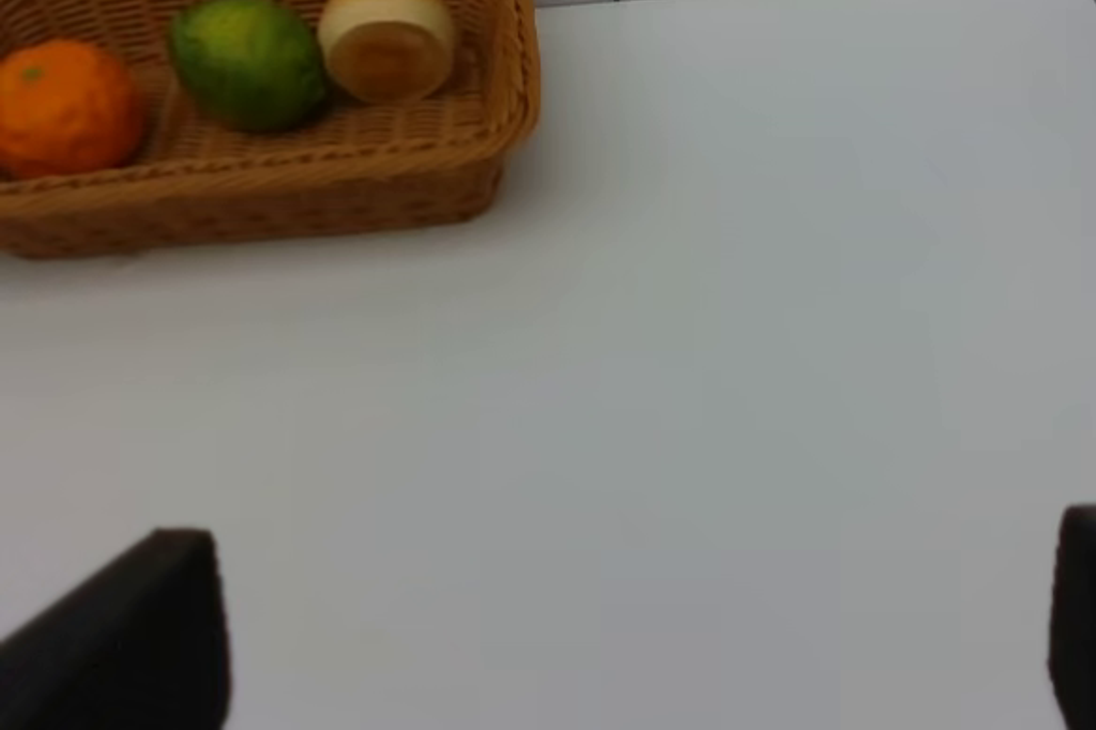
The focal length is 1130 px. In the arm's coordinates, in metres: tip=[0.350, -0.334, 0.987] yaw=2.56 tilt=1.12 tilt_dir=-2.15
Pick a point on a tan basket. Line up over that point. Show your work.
Tan basket: at (282, 184)
Spot straight below the gripper: below the picture
Gap right in the picture ≈ -0.142 m
Gap up in the picture ≈ 0.300 m
Picture right, in the arm's axes = (cos(yaw), sin(yaw)) = (cos(2.56), sin(2.56)) = (-0.836, 0.549)
Picture up, in the arm's axes = (-sin(yaw), cos(yaw)) = (-0.549, -0.836)
Move = gap right · picture right + gap up · picture up = -0.142 · (-0.836, 0.549) + 0.300 · (-0.549, -0.836) = (-0.046, -0.329) m
Target = tip + move = (0.350, -0.334) + (-0.046, -0.329) = (0.304, -0.663) m
Distance to move = √((-0.046)² + (-0.329)²) = 0.332 m
Lined up to begin with (within 0.02 m)? 0.332 ≥ 0.02, so no
